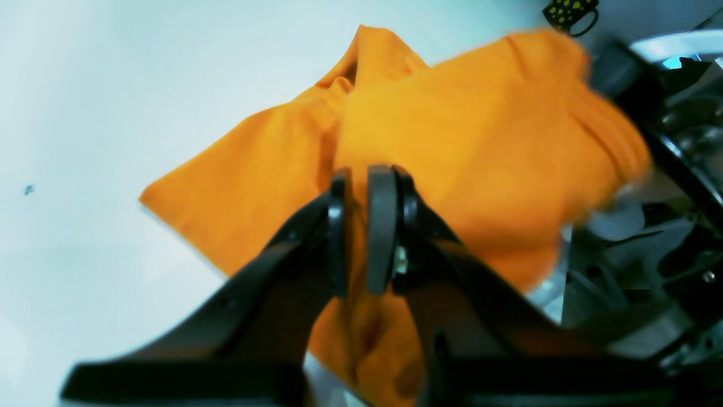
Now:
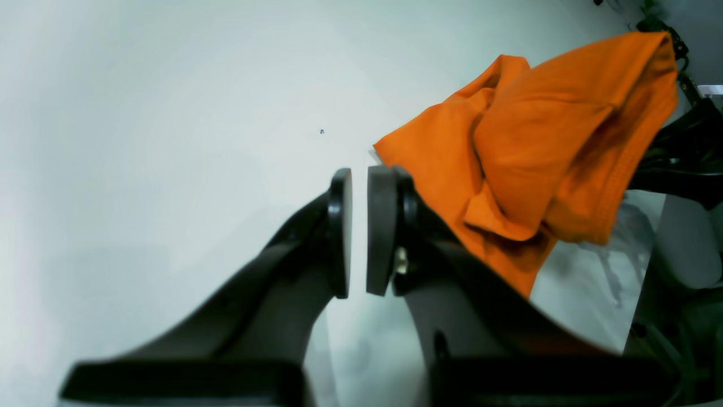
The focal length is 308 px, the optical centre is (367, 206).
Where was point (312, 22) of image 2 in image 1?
out of view
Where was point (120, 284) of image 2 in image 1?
out of view
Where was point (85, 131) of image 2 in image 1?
out of view
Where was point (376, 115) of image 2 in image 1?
[166, 135]
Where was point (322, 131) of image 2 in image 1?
[30, 189]
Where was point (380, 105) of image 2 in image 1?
[175, 117]
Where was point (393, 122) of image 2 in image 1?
[203, 144]
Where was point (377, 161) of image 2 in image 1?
[166, 220]
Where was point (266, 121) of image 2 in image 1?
out of view
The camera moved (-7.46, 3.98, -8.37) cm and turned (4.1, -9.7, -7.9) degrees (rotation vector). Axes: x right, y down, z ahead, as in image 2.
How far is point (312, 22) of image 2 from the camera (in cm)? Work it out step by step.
In image 1: out of view, so can't triangulate
Depth by eye ≈ 25.8 cm
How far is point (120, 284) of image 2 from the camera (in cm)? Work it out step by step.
In image 1: out of view, so can't triangulate
Depth by eye ≈ 14.5 cm
